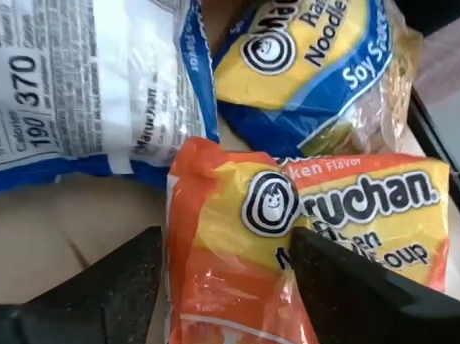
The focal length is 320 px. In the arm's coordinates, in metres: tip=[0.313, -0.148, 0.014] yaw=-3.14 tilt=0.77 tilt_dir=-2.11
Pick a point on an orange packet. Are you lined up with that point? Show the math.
Orange packet: pixel (237, 274)
Going straight down, the gripper lands at: (225, 238)
Error right in the image ≈ 0.001 m
Error up in the image ≈ -0.011 m
Image right, in the arm's axes = (cos(yaw), sin(yaw)) = (cos(-3.14), sin(-3.14)) = (-1.000, -0.002)
Image up, in the arm's axes = (-sin(yaw), cos(yaw)) = (0.002, -1.000)
Move = error right × image right + error up × image up = 0.001 × (-1.000, -0.002) + (-0.011) × (0.002, -1.000) = (-0.001, 0.011) m
Goal = tip + move = (0.313, -0.148) + (-0.001, 0.011) = (0.312, -0.137) m
Distance to move = √((-0.001)² + 0.011²) = 0.011 m
Lined up (within 0.02 m)? 0.011 < 0.02, so yes
